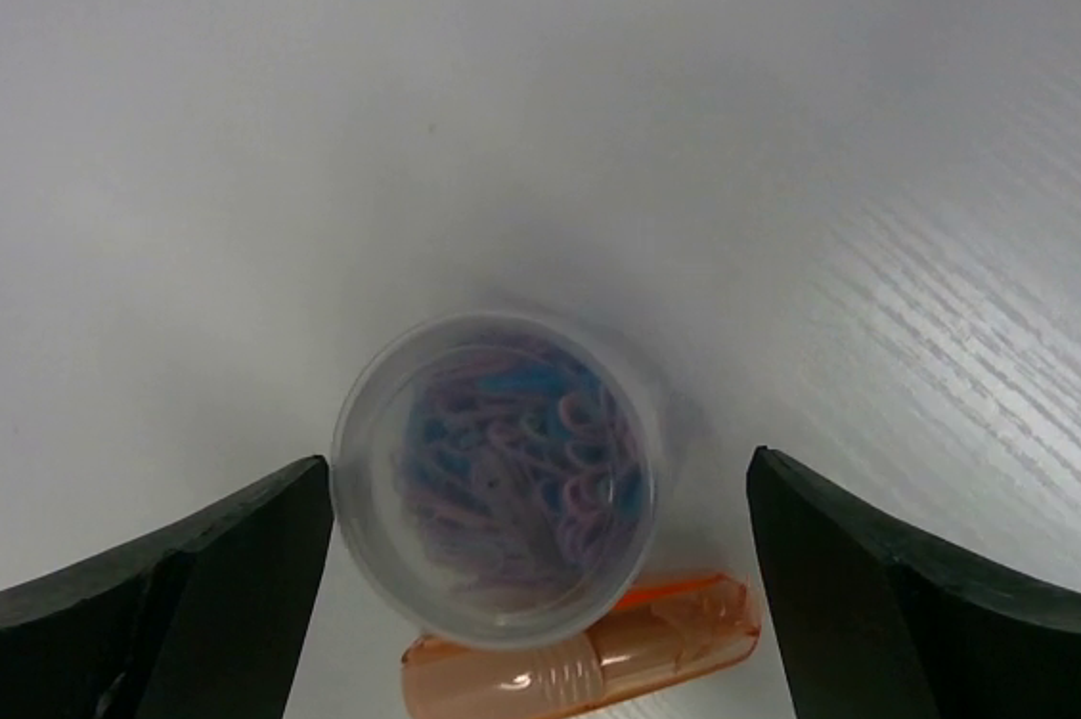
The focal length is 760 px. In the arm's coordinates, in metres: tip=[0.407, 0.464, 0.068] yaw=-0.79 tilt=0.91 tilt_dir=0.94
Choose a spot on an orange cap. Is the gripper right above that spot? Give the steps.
Orange cap: at (680, 631)
Where the gripper would land: (568, 455)
Gap right in the image ≈ 0.026 m
Gap up in the image ≈ -0.037 m
Image right, in the arm's axes = (cos(yaw), sin(yaw)) = (cos(-0.79), sin(-0.79)) = (0.704, -0.710)
Image up, in the arm's axes = (-sin(yaw), cos(yaw)) = (0.710, 0.704)
Move = gap right × image right + gap up × image up = 0.026 × (0.704, -0.710) + (-0.037) × (0.710, 0.704) = (-0.008, -0.045) m
Goal = tip + move = (0.407, 0.464) + (-0.008, -0.045) = (0.399, 0.419) m
Length of the move = √((-0.008)² + (-0.045)²) = 0.046 m
Lined up (within 0.02 m)? 0.046 ≥ 0.02, so no
